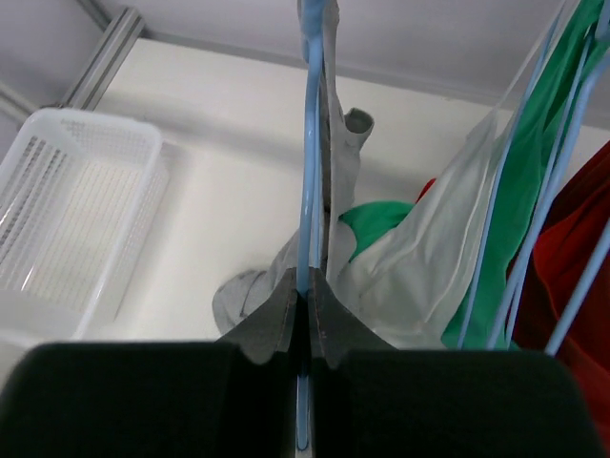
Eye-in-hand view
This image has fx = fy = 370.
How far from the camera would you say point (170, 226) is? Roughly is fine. I'd estimate 63 cm.
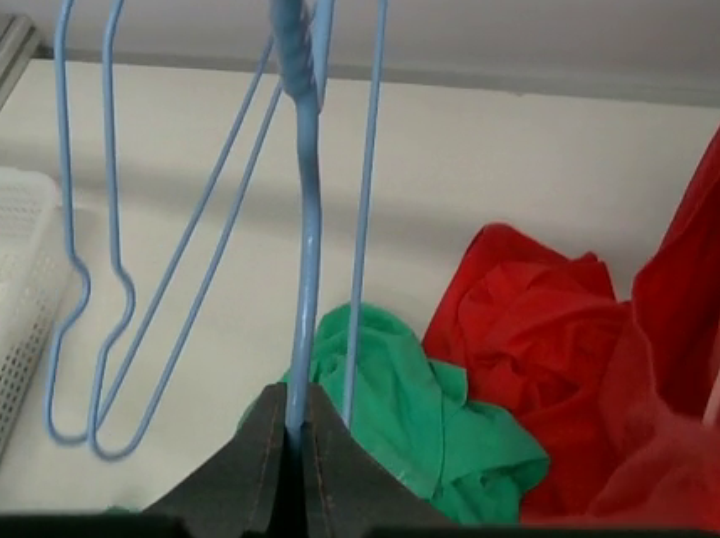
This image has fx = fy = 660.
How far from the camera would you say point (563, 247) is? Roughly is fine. I'd estimate 60 cm.
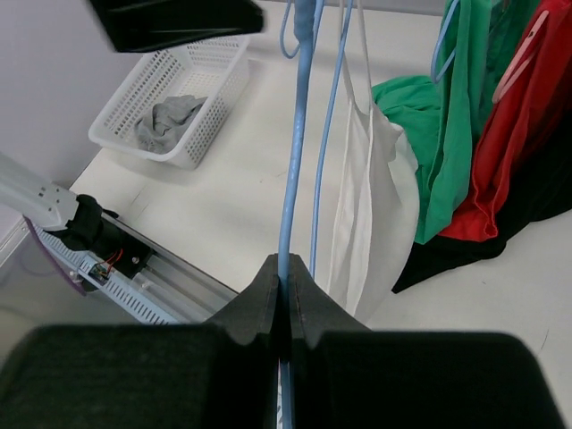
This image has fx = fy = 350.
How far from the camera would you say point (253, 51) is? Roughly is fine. I'd estimate 87 cm.
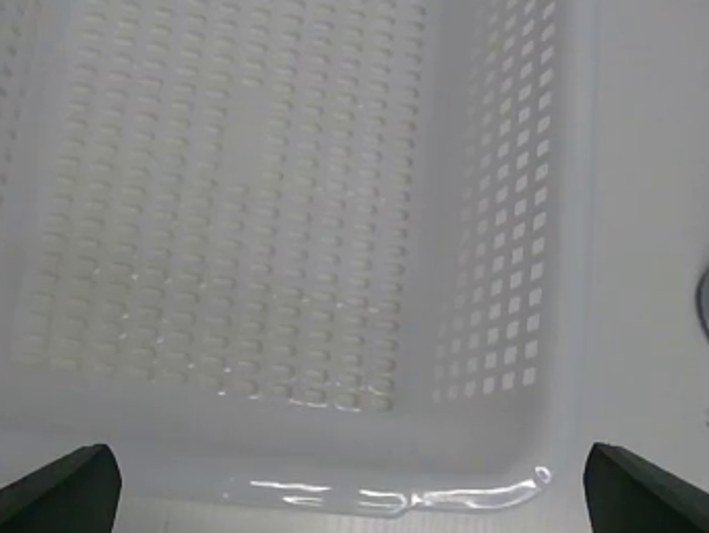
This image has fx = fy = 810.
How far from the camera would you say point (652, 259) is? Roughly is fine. I'd estimate 43 cm.
